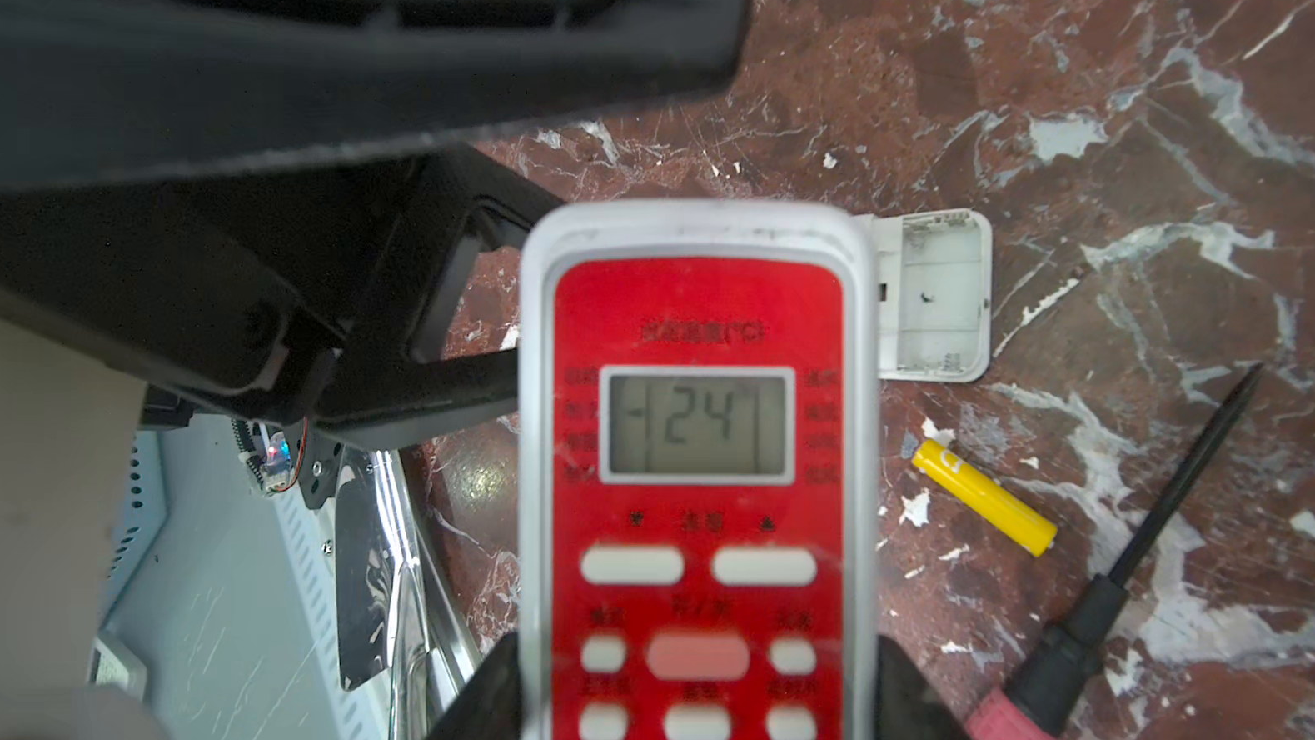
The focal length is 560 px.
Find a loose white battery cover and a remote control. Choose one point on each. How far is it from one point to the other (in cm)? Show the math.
Loose white battery cover: at (931, 297), depth ≈ 19.0 cm
Remote control: at (694, 527), depth ≈ 8.0 cm
Gap in the image plane ≈ 8.9 cm
Depth gap = 19.0 - 8.0 = 11.0 cm
Straight-line distance = sqrt(gap in the image plane^2 + depth gap^2) = sqrt(8.9^2 + 11.0^2) = 14.1 cm
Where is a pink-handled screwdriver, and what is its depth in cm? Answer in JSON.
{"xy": [1114, 584], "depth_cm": 15.4}
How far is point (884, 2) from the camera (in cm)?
22.2
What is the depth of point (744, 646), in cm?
8.0
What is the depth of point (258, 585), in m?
0.43
